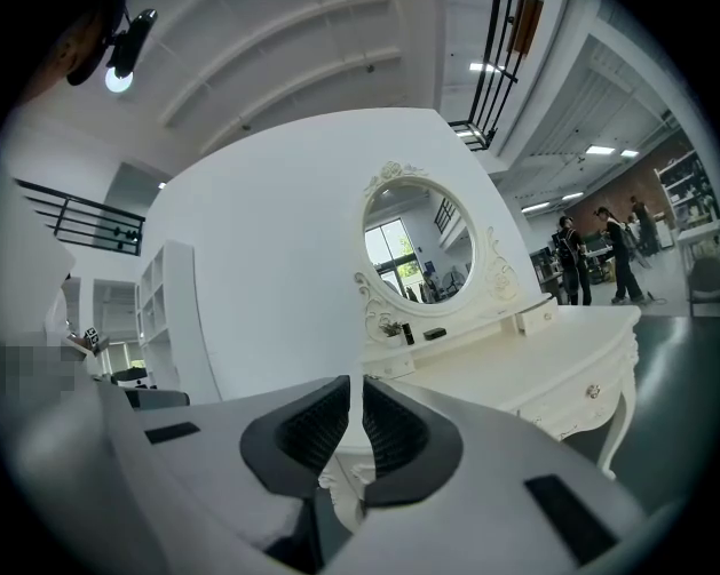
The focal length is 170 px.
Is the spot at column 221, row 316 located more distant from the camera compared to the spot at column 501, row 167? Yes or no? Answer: No.
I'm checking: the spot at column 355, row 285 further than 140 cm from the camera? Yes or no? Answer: No.
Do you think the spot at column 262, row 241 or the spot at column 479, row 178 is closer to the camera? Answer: The spot at column 479, row 178.
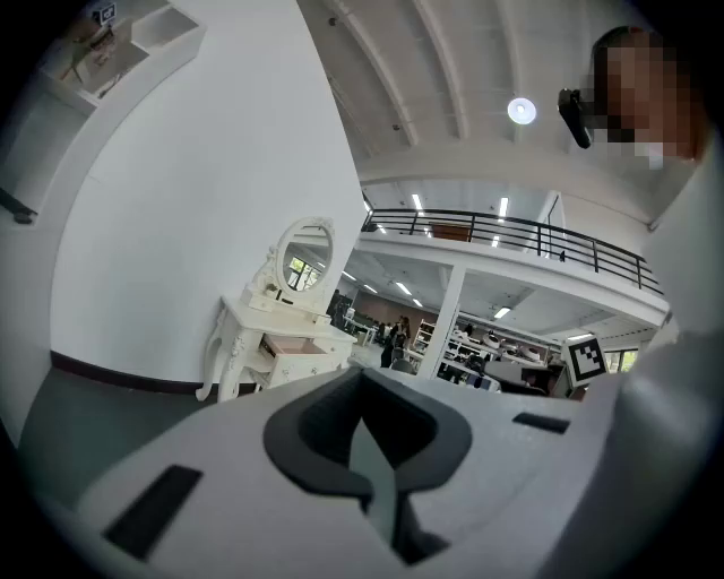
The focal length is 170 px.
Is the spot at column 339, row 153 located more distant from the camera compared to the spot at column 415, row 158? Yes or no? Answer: No.
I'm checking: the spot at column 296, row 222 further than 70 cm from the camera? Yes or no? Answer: Yes.
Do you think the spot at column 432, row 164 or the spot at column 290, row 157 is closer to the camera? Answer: The spot at column 290, row 157.
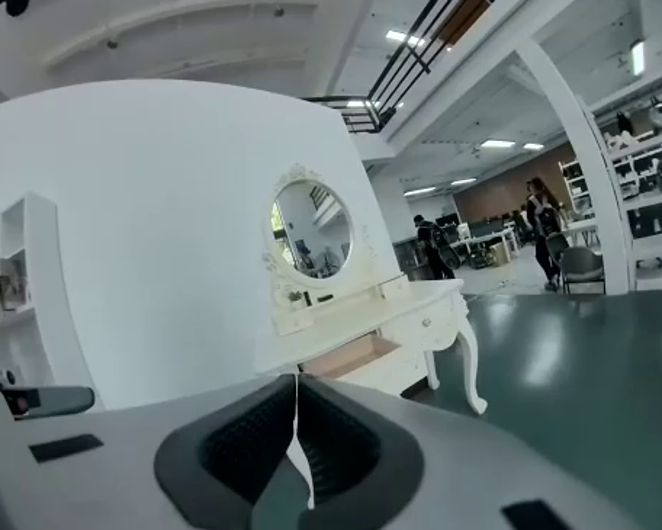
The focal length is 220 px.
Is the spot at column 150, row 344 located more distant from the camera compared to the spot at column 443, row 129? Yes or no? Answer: No.
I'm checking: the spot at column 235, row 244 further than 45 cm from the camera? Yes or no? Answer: Yes.
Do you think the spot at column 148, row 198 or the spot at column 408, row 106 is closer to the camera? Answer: The spot at column 148, row 198.
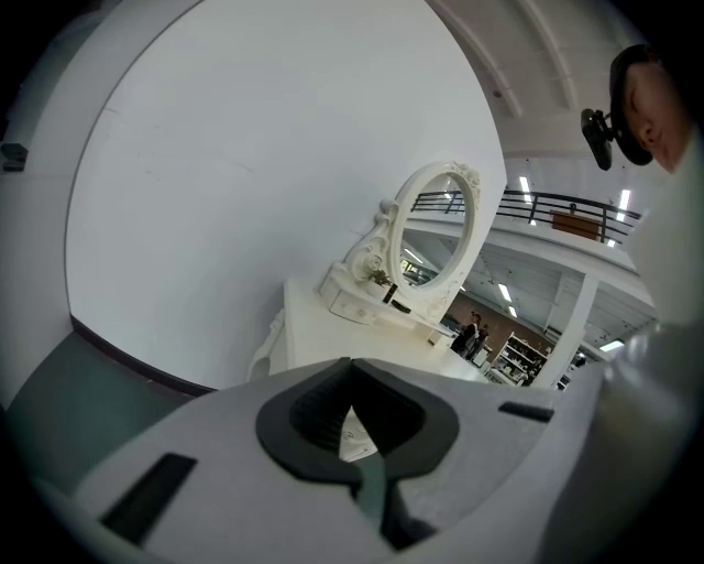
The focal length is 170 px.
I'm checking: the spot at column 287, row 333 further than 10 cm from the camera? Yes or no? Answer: Yes.
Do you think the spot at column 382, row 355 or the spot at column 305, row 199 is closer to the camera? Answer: The spot at column 382, row 355.
